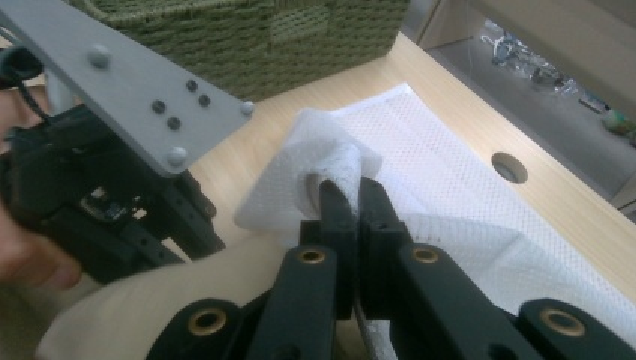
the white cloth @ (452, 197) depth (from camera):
35.0cm
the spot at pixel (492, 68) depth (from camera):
190.7cm
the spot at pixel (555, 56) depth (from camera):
131.4cm
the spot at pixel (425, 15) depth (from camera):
163.2cm
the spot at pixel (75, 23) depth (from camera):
9.6cm
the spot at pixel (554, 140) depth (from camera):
163.5cm
